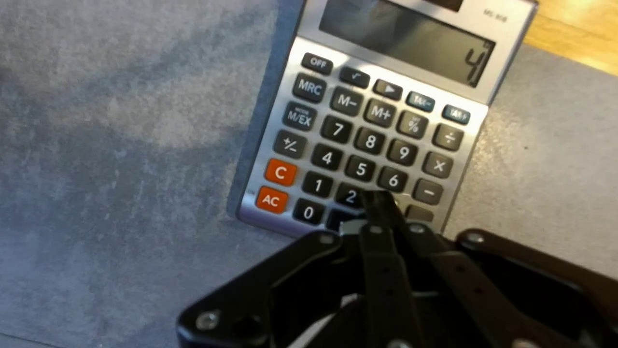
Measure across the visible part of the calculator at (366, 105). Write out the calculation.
Actual span ≈ 10.1 cm
Edge pixels: (282, 78), (475, 141)
Span in the image = sqrt((475 - 282)^2 + (141 - 78)^2) = 203 px
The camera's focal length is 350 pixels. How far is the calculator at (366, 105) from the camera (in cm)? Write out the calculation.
Depth = focal length * actual span / span in the image = 350 * 10.1 / 203 = 17.4 cm
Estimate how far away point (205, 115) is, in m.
0.181
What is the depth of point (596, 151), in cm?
19.9
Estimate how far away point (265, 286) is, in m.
0.097
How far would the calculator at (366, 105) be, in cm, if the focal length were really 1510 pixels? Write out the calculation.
Depth = focal length * actual span / span in the image = 1510 * 10.1 / 203 = 75.1 cm
